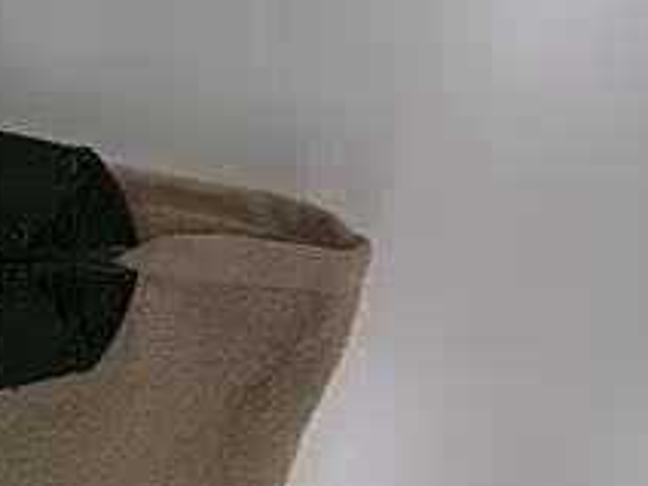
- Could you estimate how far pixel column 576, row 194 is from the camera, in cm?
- I'd say 30.4 cm.
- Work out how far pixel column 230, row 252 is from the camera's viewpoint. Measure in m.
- 0.227 m, roughly.
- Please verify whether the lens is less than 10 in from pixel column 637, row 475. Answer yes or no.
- no
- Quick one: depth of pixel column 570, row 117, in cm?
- Somewhere near 28.6 cm.
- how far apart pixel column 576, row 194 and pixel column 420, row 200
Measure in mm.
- Roughly 85 mm.
